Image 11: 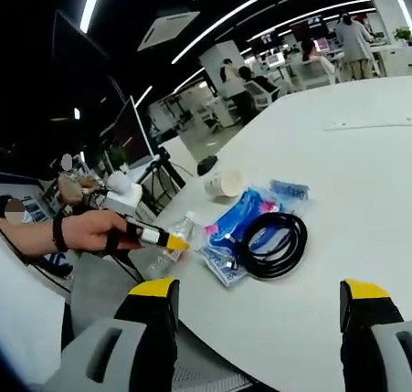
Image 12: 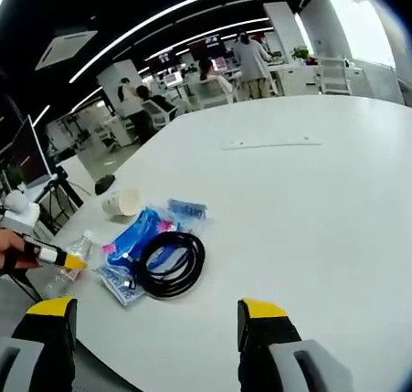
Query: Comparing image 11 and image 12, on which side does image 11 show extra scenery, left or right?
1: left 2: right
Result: 1
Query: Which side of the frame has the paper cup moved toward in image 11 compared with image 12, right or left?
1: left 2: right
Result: 2
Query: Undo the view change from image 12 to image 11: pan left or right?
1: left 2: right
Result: 2
